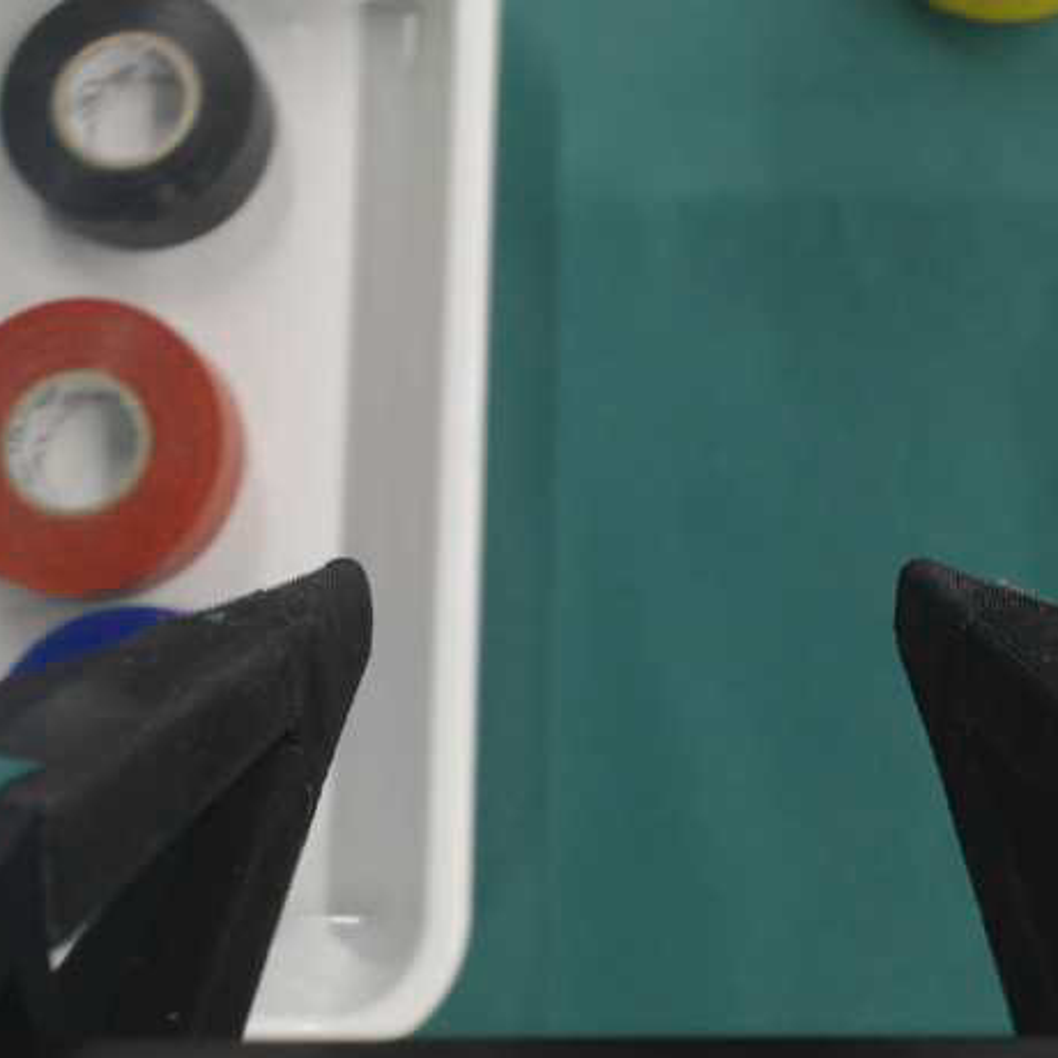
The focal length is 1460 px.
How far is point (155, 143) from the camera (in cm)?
39.3
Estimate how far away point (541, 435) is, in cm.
38.1
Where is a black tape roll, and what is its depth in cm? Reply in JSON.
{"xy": [162, 196], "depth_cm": 37.4}
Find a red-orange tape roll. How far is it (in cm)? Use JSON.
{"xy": [65, 357], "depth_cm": 36.7}
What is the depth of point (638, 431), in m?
0.38
